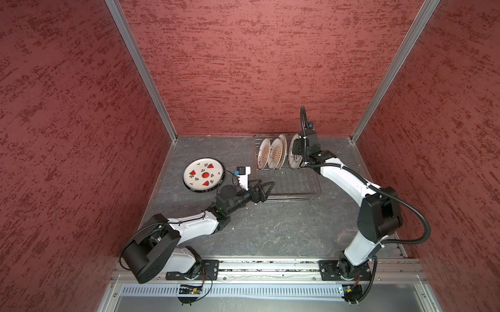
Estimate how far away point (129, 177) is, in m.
0.839
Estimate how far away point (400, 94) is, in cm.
90.0
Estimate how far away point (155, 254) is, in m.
0.426
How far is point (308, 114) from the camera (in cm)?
113.7
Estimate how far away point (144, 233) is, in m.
0.466
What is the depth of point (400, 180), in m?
0.894
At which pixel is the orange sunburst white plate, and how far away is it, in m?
(263, 155), 1.093 m
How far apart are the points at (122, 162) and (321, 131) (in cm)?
112.1
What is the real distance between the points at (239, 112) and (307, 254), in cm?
82.0
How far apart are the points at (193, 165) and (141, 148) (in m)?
0.263
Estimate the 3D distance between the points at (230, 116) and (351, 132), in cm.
81.3
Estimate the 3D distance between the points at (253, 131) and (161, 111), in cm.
56.6
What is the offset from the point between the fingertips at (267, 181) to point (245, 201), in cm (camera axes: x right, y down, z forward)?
-8.7, 6.6, -7.7
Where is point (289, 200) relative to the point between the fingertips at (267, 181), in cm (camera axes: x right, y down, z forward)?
12.1, 11.8, 15.2
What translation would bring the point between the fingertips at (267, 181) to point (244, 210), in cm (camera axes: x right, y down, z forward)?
-10.2, 16.0, 13.2
